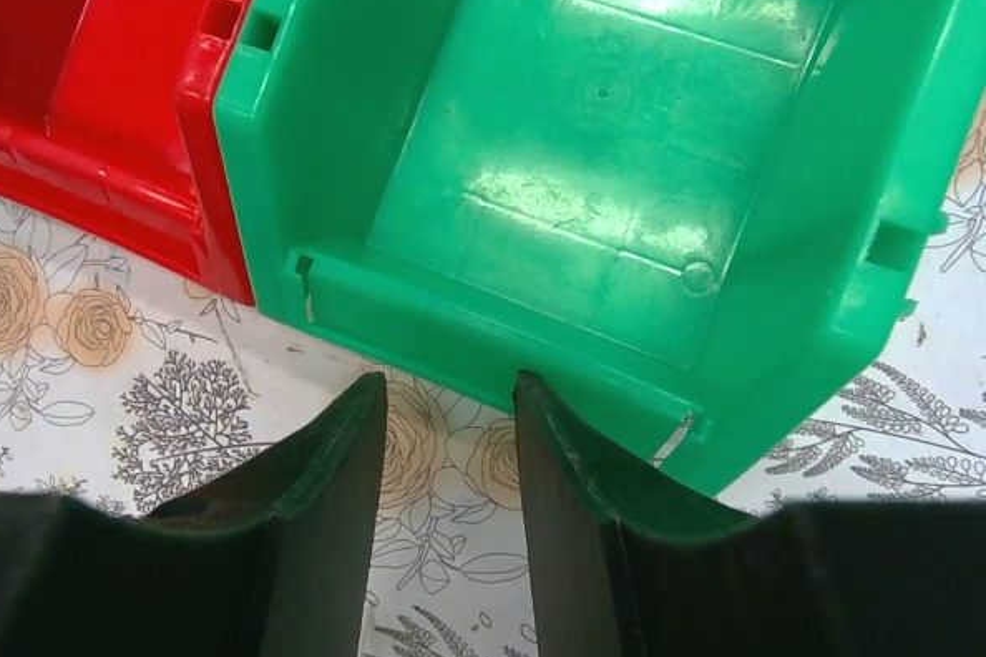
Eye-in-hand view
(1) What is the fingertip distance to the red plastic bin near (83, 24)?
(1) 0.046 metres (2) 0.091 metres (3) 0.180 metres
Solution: 3
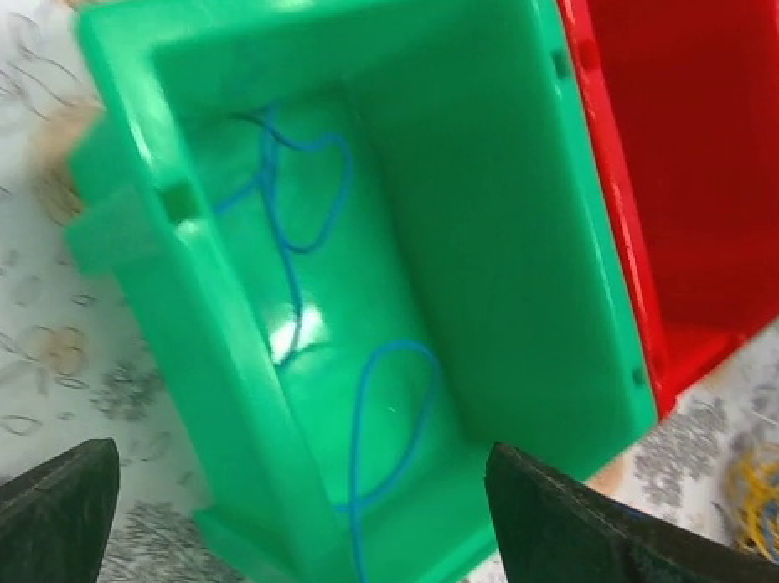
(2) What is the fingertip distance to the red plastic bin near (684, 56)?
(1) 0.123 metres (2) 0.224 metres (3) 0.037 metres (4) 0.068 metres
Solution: 2
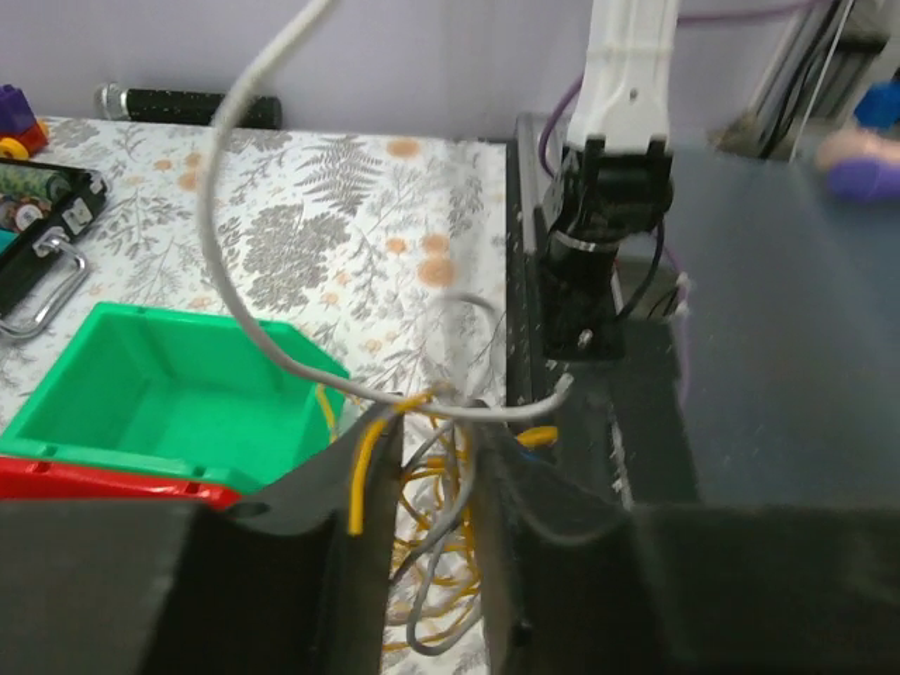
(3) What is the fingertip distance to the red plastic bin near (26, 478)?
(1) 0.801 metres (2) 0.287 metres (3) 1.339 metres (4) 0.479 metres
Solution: 2
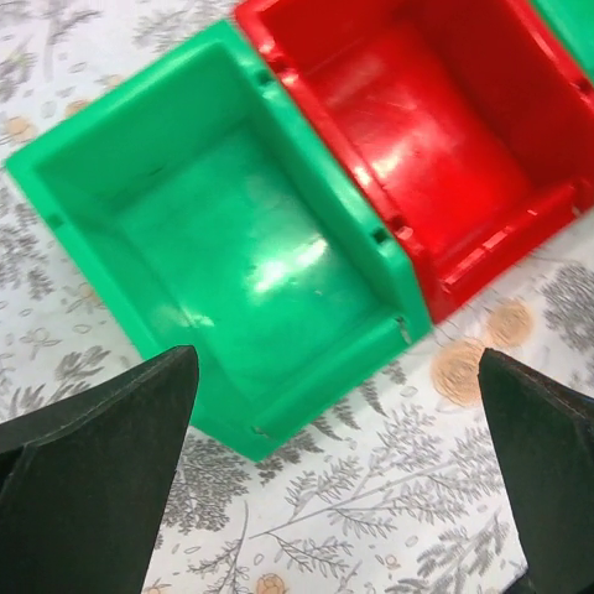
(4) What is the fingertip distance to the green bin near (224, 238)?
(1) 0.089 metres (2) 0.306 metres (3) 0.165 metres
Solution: 3
